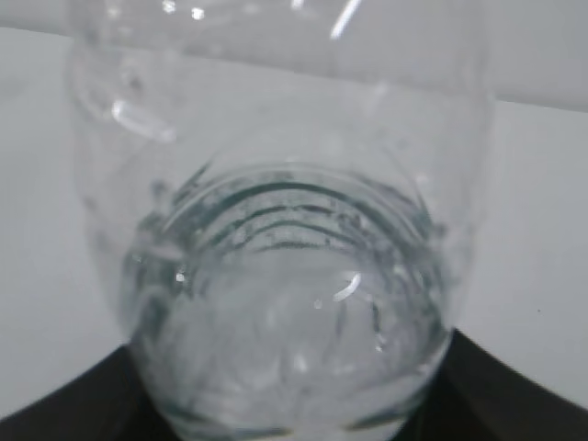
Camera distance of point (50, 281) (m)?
0.256m
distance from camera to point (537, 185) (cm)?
34.8cm
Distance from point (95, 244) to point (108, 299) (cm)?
4.7cm
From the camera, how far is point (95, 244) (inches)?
10.9in
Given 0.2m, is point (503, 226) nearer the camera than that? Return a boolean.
false
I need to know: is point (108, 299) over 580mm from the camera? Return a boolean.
false
